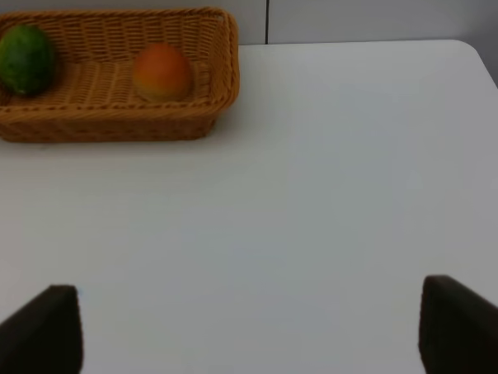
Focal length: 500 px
Which way is the tan basket located at 95,122, left or right of the gripper jaws?
left
Along the approach direction, how far is the tan basket located at 95,122 past the fingertips?
approximately 390mm
